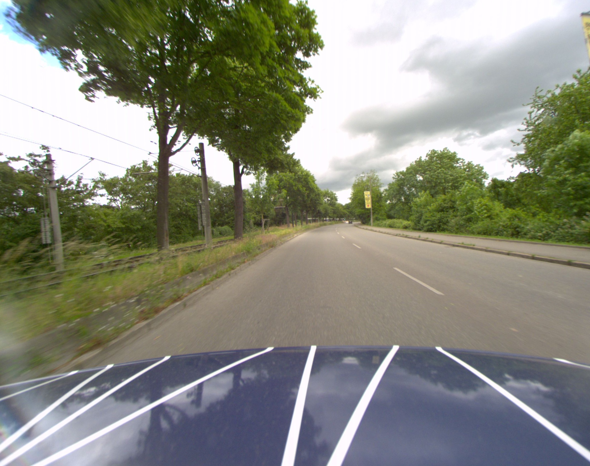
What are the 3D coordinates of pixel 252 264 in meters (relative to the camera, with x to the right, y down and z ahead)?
(-1.63, 1.24, 9.93)

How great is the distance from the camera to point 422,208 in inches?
1043

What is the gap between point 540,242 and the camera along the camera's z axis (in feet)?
34.5

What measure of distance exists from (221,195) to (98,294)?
50899 mm

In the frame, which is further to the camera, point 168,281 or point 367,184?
point 367,184

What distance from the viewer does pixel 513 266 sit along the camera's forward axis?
299 inches

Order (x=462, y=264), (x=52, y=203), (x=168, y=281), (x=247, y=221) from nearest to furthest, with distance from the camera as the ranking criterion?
(x=168, y=281) < (x=462, y=264) < (x=52, y=203) < (x=247, y=221)

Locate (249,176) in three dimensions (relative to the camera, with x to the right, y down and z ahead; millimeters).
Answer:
(-3742, -4815, 20777)

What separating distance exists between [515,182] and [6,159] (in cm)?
4252

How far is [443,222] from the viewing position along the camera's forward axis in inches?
839

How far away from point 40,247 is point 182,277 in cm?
1736

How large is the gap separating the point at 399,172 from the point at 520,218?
1544 inches

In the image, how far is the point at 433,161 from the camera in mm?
42449

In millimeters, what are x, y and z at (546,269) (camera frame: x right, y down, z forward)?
(7668, 1108, 6847)

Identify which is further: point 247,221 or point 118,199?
point 247,221

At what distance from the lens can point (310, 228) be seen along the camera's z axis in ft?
155

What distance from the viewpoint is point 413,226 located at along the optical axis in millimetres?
26040

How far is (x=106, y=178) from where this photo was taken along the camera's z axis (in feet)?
94.6

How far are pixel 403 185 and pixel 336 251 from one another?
4659 centimetres

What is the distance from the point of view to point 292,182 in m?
36.2

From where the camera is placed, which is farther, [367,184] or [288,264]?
[367,184]

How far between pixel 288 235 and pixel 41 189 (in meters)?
19.5

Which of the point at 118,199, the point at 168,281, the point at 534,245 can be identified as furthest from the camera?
the point at 118,199
